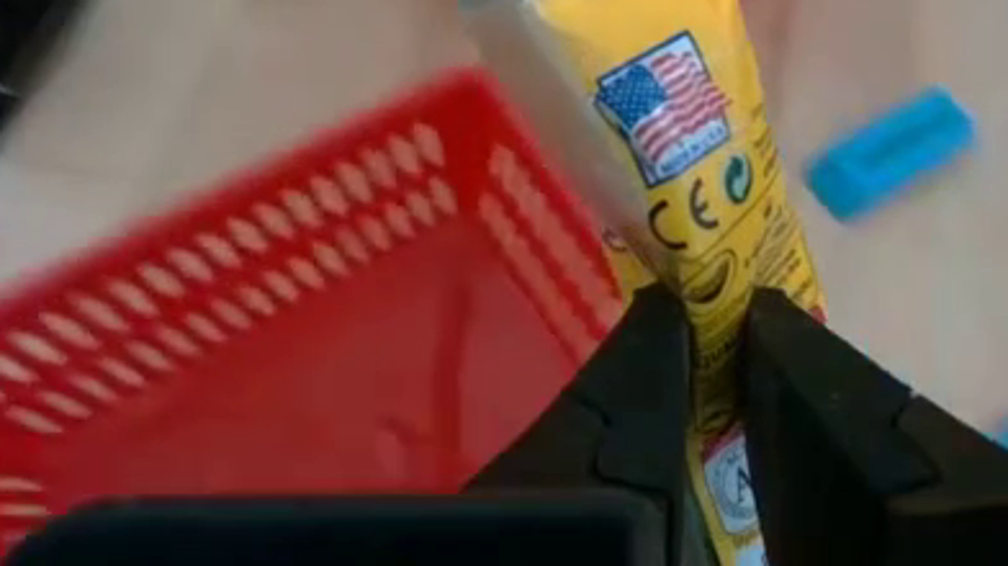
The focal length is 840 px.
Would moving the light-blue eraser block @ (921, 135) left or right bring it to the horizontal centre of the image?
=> left
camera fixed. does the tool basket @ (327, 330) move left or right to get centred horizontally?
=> right
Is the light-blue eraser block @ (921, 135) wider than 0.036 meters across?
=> no
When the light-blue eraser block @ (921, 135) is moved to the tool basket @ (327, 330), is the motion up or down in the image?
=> down
